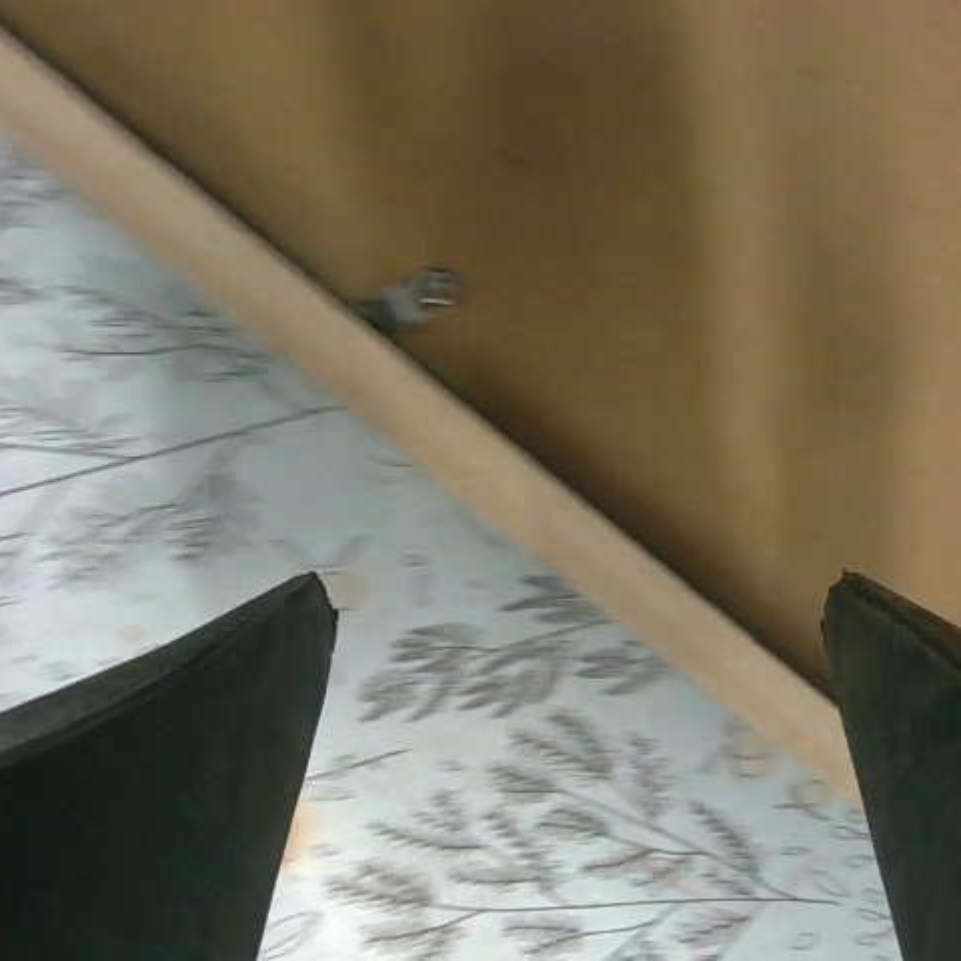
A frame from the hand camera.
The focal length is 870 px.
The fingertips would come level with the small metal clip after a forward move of 5.6 cm.
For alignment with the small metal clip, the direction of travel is left.
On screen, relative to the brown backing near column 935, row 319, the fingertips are lower.
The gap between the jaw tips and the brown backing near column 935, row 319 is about 9.4 cm.
